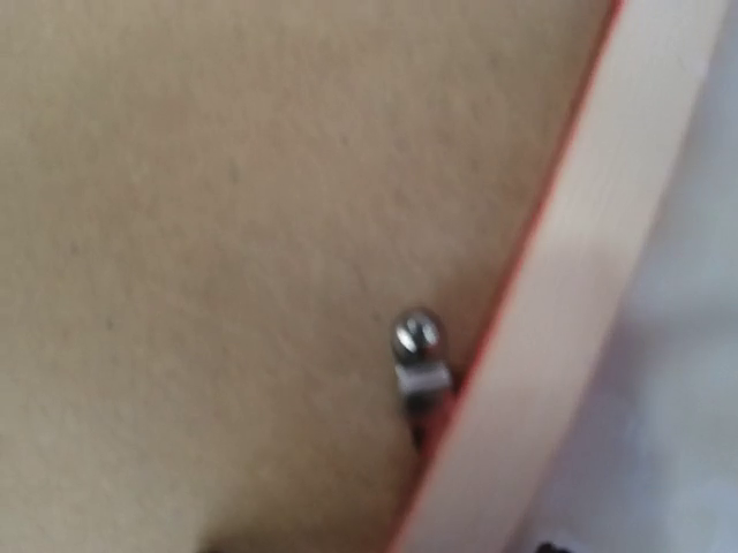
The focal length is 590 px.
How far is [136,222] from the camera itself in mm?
94

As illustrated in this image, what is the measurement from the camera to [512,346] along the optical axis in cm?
8.3

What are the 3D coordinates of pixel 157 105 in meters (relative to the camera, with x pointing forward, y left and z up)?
(0.093, 0.034, 0.029)

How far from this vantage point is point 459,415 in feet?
0.276

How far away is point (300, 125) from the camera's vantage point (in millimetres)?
87

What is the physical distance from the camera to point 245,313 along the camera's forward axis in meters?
0.090

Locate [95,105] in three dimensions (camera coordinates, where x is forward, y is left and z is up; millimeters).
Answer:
(95, 47, 30)

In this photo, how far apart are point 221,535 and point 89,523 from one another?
0.026 meters

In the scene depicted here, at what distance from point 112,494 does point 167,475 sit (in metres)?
0.012

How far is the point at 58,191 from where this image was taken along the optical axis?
0.314ft

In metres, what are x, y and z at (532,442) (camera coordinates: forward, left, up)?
(0.083, -0.025, -0.025)

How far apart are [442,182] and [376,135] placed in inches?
0.46

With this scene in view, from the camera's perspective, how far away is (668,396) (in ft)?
0.304

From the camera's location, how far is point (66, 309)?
0.095m

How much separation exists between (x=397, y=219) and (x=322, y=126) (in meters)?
0.018

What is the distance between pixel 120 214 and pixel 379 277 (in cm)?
4.5

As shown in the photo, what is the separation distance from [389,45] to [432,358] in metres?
0.049

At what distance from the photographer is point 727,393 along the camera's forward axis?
92 millimetres
